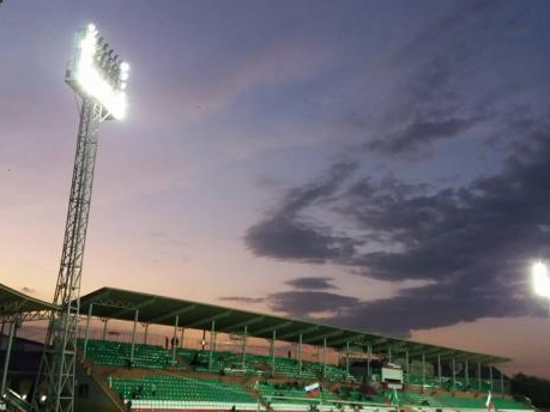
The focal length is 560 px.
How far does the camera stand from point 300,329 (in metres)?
68.0

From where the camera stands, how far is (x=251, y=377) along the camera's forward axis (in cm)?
5958

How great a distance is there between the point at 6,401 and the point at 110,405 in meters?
9.59

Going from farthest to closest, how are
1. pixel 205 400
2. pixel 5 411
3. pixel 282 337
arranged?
pixel 282 337
pixel 205 400
pixel 5 411

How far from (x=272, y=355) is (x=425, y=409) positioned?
22.6m

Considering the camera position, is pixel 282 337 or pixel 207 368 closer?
pixel 207 368

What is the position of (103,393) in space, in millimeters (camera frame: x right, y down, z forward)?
(-13285, 14527, 42317)

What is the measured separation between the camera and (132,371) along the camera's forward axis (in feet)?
158

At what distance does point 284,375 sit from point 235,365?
6413 millimetres

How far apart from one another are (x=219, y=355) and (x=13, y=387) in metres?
30.6

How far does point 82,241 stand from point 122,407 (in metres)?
13.5

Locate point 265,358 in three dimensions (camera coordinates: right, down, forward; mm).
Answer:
(-1242, 19596, 70775)

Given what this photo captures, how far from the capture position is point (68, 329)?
36352mm

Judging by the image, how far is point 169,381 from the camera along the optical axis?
49.7m

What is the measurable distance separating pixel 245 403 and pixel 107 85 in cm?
3137

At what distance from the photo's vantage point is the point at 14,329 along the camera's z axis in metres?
37.1

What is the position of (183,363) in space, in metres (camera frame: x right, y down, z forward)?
(-9.50, 16.43, 57.30)

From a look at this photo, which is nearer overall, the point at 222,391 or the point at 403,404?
the point at 222,391

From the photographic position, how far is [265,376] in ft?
204

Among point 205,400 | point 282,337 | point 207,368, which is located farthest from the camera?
point 282,337

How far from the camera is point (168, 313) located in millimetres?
55872

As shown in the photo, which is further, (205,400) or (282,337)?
(282,337)

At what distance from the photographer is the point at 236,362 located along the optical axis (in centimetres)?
6584
